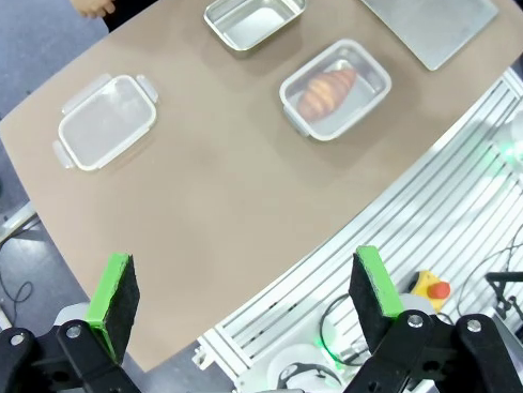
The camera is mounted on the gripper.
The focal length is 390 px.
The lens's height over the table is 69 cm.
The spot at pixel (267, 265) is 0 cm above the table.
